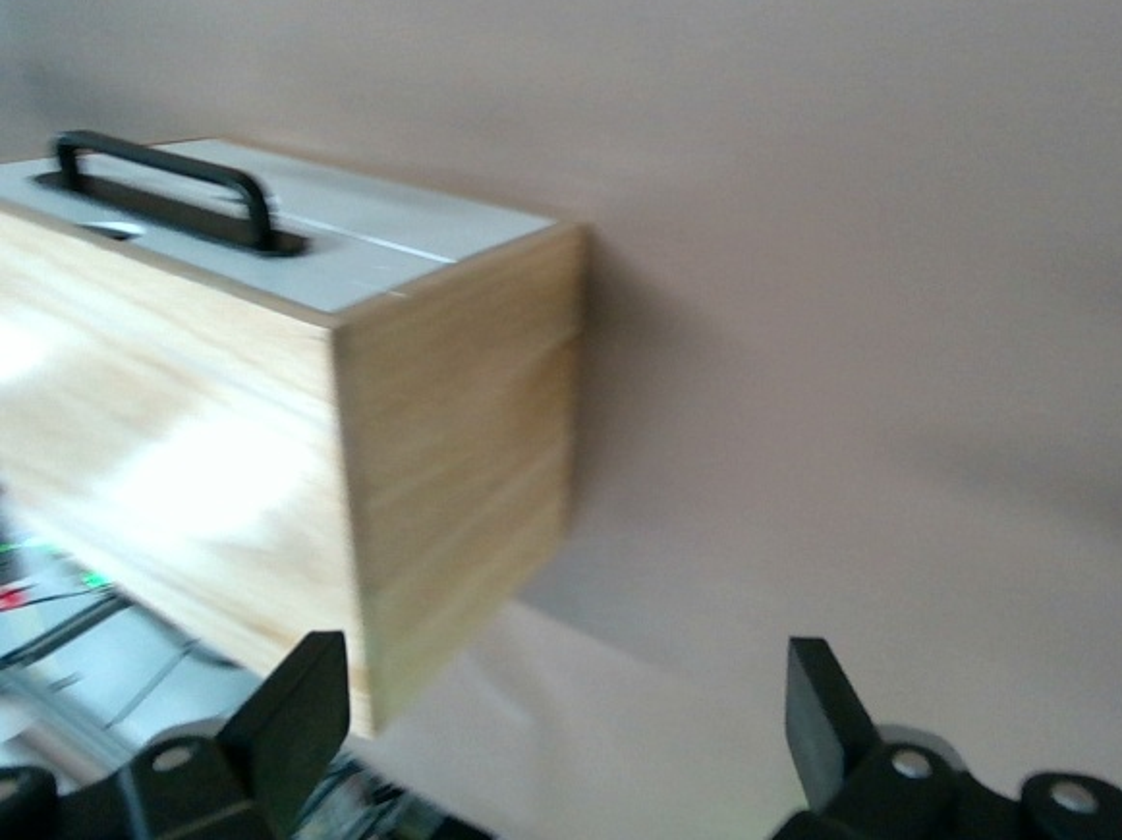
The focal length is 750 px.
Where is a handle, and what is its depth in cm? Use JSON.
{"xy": [259, 236], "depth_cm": 37.2}
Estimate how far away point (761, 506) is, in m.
0.480
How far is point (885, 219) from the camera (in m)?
0.377
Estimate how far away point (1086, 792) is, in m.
0.095
